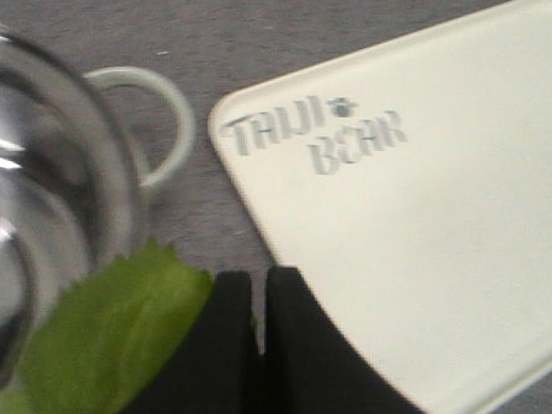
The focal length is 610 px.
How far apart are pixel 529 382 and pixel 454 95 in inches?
8.78

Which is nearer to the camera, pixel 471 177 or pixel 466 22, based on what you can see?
pixel 471 177

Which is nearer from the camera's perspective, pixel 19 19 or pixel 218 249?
pixel 218 249

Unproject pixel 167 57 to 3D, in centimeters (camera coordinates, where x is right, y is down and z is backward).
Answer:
(-8.5, -11.8, -47.0)

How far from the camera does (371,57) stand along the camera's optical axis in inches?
19.54

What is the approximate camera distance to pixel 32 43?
0.292m

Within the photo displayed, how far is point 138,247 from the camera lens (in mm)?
255

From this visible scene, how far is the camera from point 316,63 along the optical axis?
1.620 feet

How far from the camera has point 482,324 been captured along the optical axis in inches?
15.97

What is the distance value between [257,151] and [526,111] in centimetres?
22.9

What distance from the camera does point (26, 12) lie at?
1.541ft

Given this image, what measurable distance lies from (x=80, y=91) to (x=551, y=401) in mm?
333

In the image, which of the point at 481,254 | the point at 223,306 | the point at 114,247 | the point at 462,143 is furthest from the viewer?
the point at 462,143

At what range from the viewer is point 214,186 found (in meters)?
0.423

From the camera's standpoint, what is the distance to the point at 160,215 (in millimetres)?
406

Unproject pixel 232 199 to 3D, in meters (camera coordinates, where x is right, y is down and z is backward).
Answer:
(-0.030, -0.005, -0.421)

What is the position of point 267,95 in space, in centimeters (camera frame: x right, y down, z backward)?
(-0.7, -8.6, -46.1)

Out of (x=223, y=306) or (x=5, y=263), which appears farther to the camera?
(x=5, y=263)

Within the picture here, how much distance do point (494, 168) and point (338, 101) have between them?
0.420 feet

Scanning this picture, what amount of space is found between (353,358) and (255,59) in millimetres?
423

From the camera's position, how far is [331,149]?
45.0 cm

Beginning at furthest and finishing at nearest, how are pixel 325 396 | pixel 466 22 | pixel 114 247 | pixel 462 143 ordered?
pixel 466 22 > pixel 462 143 > pixel 114 247 > pixel 325 396
